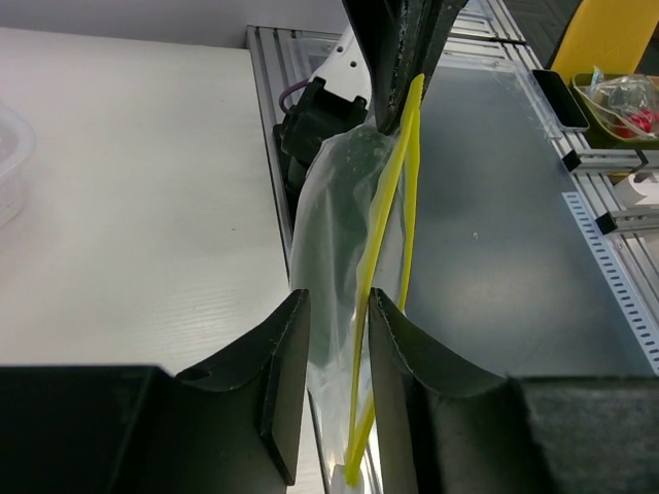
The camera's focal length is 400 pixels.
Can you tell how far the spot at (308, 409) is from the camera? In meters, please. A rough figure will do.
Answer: 0.40 meters
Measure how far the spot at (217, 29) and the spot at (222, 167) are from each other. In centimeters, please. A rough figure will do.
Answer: 27 centimeters
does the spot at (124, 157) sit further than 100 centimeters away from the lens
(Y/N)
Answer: N
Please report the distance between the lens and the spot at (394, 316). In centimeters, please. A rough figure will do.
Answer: 11 centimeters
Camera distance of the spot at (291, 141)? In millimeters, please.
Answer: 404 millimeters
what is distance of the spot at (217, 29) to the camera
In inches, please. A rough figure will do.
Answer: 25 inches
